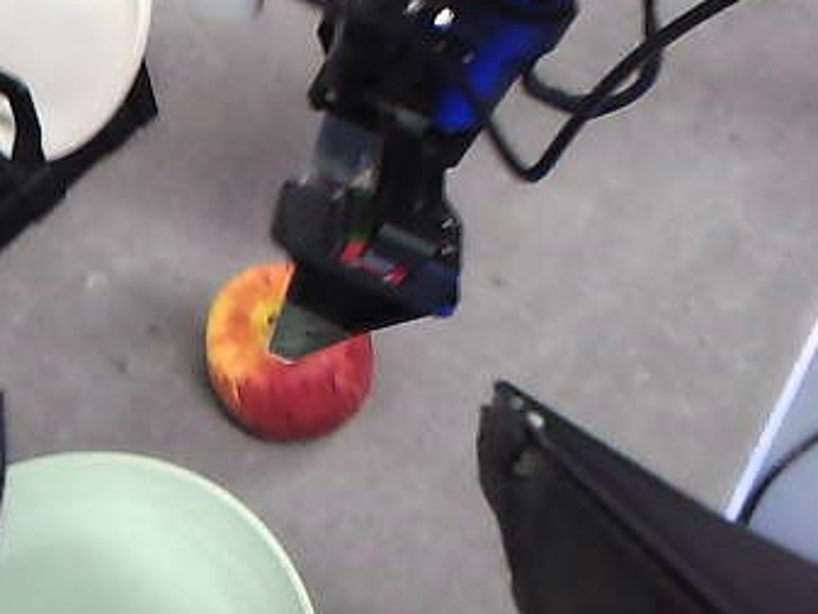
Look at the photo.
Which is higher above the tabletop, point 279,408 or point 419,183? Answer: Point 419,183
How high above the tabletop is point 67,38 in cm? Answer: 6.7 centimeters
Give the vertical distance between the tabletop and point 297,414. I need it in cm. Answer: 4.1 centimeters
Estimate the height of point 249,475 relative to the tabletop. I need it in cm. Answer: 0.0 centimeters
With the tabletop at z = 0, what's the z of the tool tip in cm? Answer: 31.2 centimeters
